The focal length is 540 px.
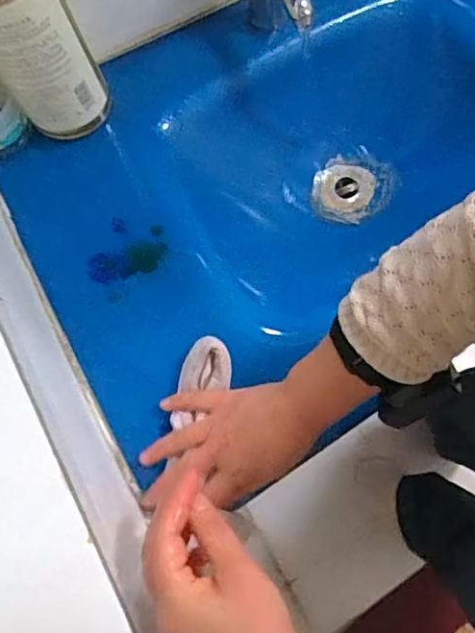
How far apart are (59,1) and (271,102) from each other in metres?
0.309

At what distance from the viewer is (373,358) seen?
40.2 cm

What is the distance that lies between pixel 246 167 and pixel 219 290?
0.200m

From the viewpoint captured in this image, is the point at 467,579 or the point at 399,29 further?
the point at 467,579

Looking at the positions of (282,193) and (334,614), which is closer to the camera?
(282,193)

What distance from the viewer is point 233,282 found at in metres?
0.631

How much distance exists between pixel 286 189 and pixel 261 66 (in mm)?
169

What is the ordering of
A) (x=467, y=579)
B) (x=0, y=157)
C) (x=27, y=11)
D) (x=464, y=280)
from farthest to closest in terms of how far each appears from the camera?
(x=467, y=579) → (x=0, y=157) → (x=27, y=11) → (x=464, y=280)

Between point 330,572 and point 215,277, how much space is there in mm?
827

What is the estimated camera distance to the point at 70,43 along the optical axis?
51.6 centimetres

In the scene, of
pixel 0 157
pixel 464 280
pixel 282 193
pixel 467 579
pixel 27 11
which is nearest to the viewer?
pixel 464 280

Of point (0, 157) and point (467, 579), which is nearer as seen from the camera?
point (0, 157)

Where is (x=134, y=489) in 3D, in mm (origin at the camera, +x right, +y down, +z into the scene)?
(-89, 149, 533)

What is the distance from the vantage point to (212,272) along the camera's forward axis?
632 millimetres

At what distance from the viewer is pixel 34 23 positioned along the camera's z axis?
1.556 feet

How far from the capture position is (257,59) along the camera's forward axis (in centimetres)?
68.0

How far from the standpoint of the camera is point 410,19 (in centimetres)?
67.6

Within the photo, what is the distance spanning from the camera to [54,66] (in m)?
0.528

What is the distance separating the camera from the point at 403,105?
0.711 m

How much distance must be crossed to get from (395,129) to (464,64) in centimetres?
12.7

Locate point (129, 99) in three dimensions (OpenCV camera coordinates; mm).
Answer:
(-137, -278, 670)

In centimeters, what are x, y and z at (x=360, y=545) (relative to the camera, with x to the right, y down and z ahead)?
(26.0, 46.1, 119.6)

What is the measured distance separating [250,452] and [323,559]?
83.4 centimetres
